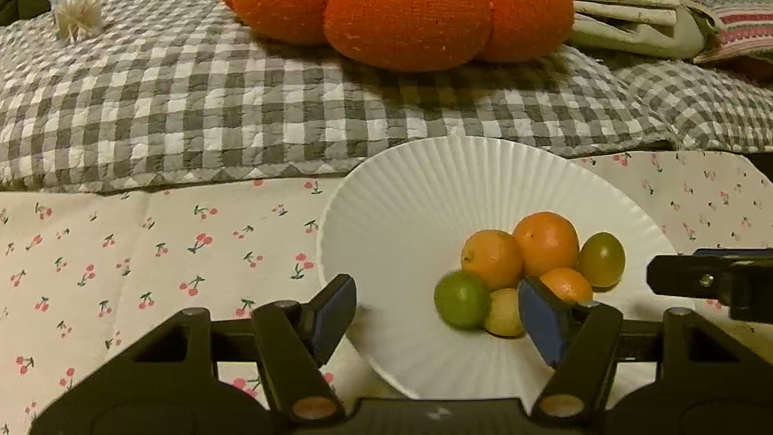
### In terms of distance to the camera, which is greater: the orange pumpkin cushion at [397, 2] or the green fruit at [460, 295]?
The orange pumpkin cushion sits farther back.

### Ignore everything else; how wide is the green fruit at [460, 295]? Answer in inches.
About 1 in across.

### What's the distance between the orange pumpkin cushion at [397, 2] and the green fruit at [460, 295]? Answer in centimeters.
~21 cm

